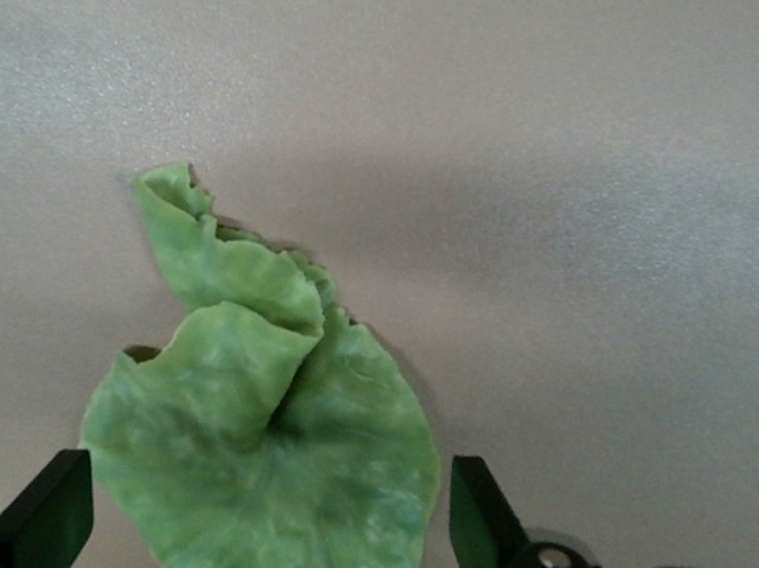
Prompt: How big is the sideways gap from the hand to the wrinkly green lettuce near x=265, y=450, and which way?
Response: left 0.4 centimetres

